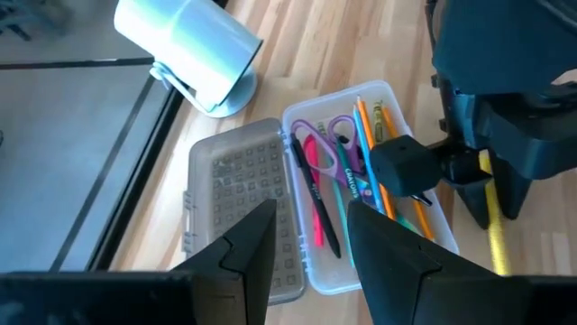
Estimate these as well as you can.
On which side, left or right, of the fingers is the orange pencil at (365, 125)?
Should be right.

alignment move for the yellow marker at (501, 265)?
Approximately 17.5 centimeters to the right and 11.4 centimeters down.

distance left right from fingers to the black pen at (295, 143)?
Roughly 0.5 centimeters to the left.

how much further forward from fingertips to the orange pencil at (365, 125)
22.5 centimeters more.

